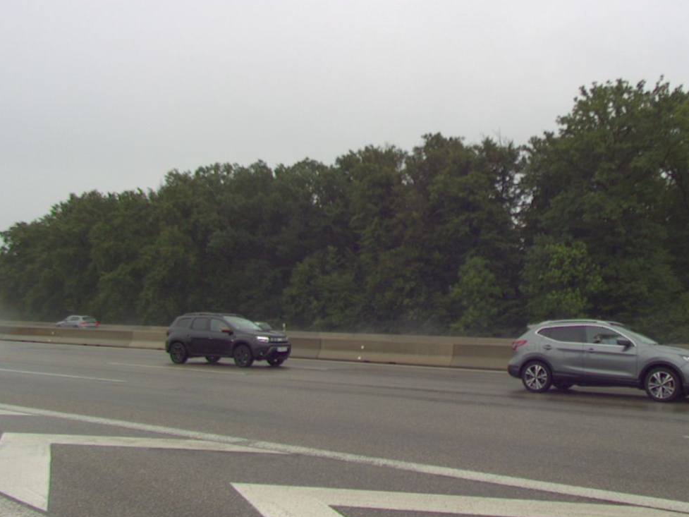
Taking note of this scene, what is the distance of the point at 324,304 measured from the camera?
7903 centimetres

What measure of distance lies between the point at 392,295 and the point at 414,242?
5863mm

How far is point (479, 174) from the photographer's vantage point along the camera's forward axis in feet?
247

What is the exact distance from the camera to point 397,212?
79986 millimetres

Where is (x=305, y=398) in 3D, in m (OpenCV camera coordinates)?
(-0.70, 2.53, 13.06)

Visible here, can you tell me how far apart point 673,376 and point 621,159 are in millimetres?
56237

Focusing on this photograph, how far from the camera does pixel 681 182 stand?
249 ft

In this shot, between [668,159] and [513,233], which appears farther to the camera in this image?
[513,233]

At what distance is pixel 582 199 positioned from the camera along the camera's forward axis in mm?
61309

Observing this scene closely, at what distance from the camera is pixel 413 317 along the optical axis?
70451 mm

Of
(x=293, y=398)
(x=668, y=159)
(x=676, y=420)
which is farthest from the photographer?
(x=668, y=159)

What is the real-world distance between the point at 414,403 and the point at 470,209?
63.6m

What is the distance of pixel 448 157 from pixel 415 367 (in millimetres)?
54038

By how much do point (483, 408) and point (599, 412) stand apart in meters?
1.92

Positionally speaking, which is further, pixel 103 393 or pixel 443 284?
pixel 443 284

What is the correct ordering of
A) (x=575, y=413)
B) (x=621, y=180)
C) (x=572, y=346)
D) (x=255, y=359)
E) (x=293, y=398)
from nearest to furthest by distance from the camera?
(x=575, y=413)
(x=293, y=398)
(x=572, y=346)
(x=255, y=359)
(x=621, y=180)

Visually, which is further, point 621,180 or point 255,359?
point 621,180

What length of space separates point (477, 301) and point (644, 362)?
54400mm

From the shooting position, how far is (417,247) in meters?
75.0

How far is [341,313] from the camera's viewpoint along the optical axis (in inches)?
3062

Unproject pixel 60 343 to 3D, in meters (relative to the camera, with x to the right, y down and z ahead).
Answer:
(-14.95, 4.45, 38.69)

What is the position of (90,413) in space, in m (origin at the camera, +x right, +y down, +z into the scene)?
(-3.67, 2.21, 10.55)

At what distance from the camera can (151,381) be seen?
16.4 metres
